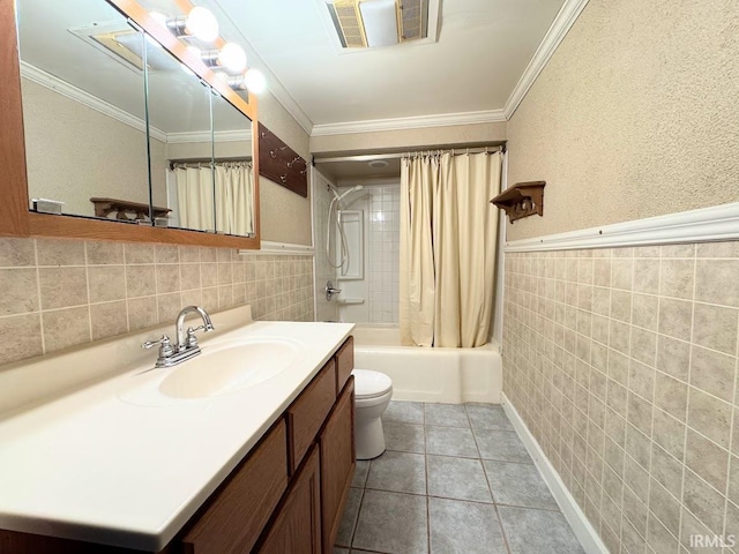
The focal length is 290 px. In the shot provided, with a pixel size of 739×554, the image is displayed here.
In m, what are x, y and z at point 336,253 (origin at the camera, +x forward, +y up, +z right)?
(3.20, 0.26, -0.36)

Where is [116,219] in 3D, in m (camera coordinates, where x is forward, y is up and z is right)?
(0.79, 0.15, -0.68)

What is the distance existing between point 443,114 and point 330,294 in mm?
1862

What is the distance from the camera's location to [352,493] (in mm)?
1391

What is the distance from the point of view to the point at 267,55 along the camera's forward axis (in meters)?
1.57

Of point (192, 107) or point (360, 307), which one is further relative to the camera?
point (360, 307)

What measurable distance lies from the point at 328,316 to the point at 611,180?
2374 mm

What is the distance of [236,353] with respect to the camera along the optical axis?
1.04 meters

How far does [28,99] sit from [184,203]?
0.45 metres

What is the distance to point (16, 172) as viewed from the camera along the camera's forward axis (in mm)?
577

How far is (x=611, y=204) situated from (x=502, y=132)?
4.77ft

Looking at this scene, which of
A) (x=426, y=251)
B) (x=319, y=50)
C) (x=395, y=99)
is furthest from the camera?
(x=426, y=251)

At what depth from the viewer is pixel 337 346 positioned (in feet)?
3.49

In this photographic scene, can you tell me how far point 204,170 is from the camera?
3.83ft

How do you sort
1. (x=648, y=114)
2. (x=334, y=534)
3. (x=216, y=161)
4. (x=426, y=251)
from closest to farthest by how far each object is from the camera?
(x=648, y=114), (x=334, y=534), (x=216, y=161), (x=426, y=251)

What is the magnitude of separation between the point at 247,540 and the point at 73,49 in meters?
1.17

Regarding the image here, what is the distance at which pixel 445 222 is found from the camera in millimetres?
2385

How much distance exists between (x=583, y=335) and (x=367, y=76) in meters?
1.74

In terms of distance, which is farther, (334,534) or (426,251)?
(426,251)

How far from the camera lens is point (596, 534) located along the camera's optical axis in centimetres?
107

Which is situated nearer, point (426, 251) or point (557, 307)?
point (557, 307)

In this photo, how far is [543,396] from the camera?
151 centimetres

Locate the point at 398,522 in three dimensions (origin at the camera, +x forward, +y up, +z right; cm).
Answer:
(124, -103, 12)
